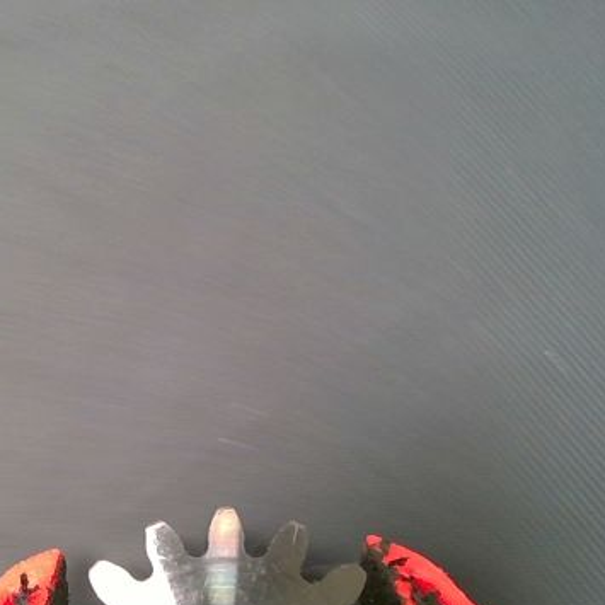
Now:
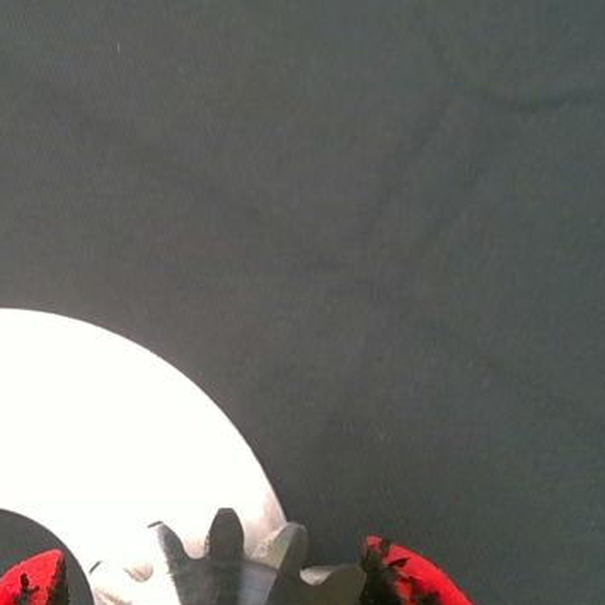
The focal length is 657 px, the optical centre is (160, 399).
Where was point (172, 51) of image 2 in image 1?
out of view
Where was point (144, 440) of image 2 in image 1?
out of view
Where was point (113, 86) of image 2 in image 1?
out of view
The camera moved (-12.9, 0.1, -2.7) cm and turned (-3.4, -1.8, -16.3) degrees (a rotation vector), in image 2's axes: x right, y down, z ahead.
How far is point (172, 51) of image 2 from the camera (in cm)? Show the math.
Same point in image 1: out of view, so can't triangulate
Depth ≈ 17.0 cm
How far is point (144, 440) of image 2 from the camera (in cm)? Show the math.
Same point in image 1: out of view, so can't triangulate
Depth ≈ 14.5 cm
